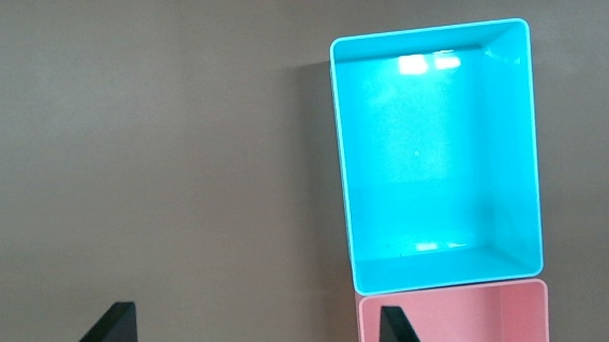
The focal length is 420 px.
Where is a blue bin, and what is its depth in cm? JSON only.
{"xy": [434, 102], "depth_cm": 60.6}
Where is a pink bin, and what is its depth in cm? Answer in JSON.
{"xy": [490, 325], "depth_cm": 63.0}
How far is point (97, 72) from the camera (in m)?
0.602
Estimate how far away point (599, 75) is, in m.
0.600
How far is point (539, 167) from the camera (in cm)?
61.2
